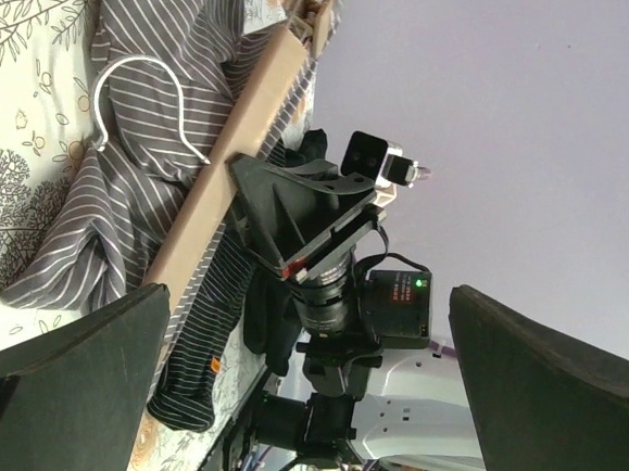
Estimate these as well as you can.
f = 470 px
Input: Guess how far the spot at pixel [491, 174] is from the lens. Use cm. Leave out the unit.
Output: 78.2
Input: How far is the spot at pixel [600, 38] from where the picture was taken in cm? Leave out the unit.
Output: 70.4
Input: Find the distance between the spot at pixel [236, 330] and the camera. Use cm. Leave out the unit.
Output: 52.5
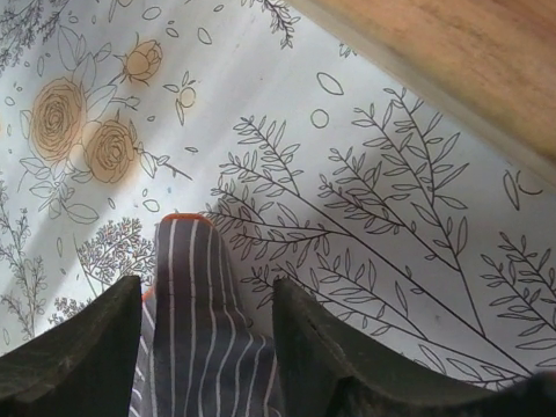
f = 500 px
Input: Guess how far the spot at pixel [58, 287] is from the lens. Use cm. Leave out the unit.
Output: 21.8
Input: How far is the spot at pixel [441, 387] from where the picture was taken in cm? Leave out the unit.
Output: 7.1
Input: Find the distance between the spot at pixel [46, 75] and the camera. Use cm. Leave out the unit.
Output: 23.1
